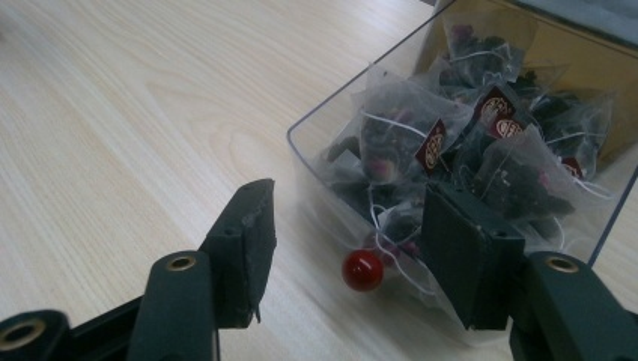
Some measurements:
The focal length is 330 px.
From the camera's point of view, how much farther is the point at (x=560, y=203) than the point at (x=563, y=343)?
3.4 in
Next, the distance between the point at (x=560, y=203) and the point at (x=232, y=142).
7.2 in
In terms of distance from the camera, does the point at (x=232, y=142) exceed the point at (x=488, y=306)? (Y/N)
Y
Compute the depth of the point at (x=315, y=245) in camera coordinates.
6.9 in
between the point at (x=127, y=50) and the point at (x=384, y=232) which is further from camera
the point at (x=127, y=50)
